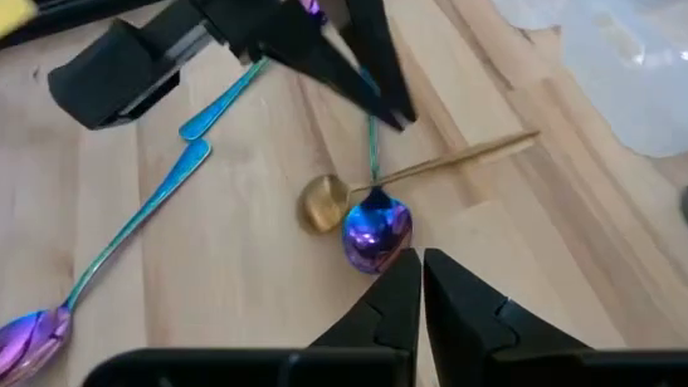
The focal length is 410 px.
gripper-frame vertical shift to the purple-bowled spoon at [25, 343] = Down 10.2 cm.
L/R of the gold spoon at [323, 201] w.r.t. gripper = Left.
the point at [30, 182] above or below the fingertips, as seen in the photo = Above.
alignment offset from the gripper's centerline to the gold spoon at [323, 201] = Left 5.3 cm, down 4.6 cm.
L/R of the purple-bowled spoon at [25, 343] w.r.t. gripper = Left.
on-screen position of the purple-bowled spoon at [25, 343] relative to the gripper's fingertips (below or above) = Below.
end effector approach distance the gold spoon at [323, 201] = 15.9 cm.
